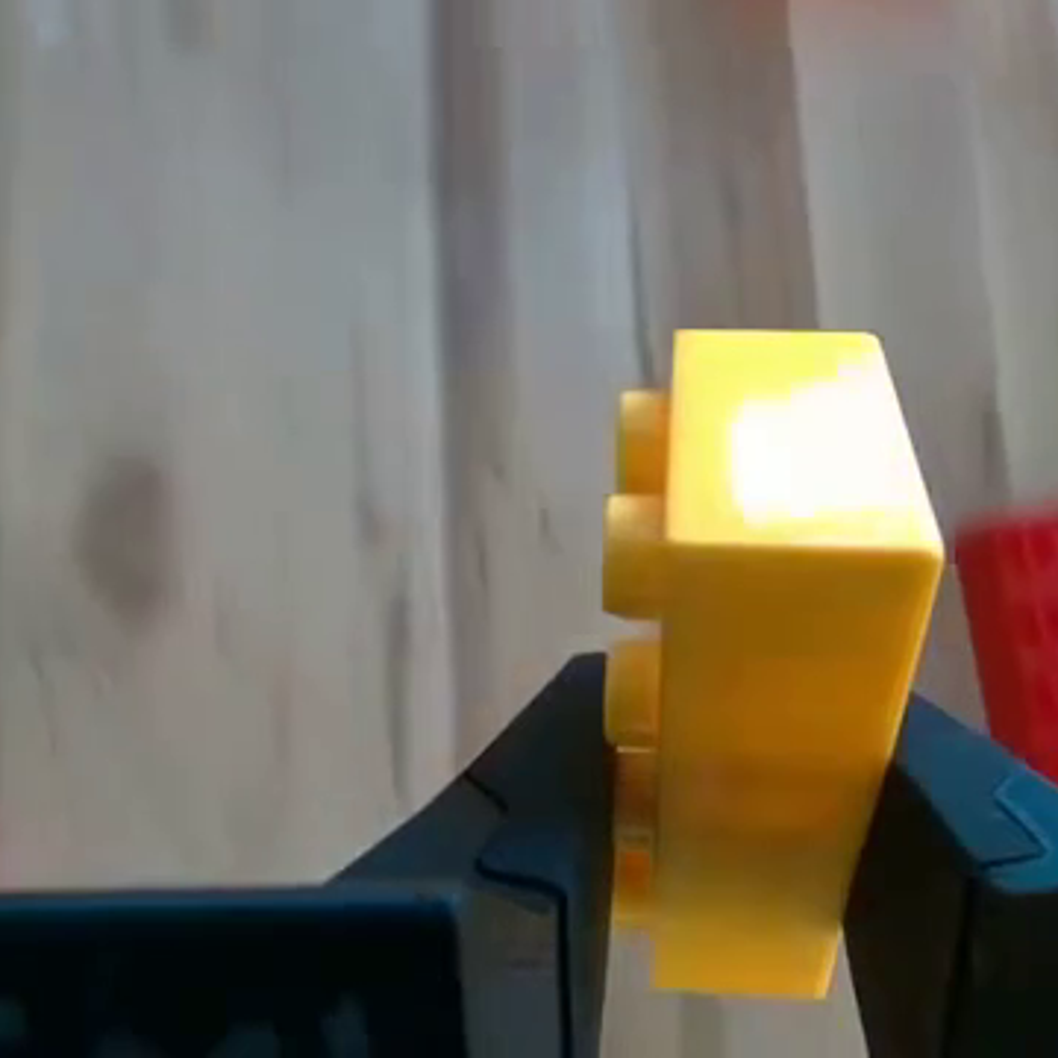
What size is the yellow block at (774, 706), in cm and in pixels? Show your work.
Physical size: about 6.6 cm
Edge pixels: (774, 333), (774, 994)
Size in the image = 994 - 333 = 661 px
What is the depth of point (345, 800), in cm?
19.2
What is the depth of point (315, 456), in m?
0.199
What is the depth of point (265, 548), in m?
0.195
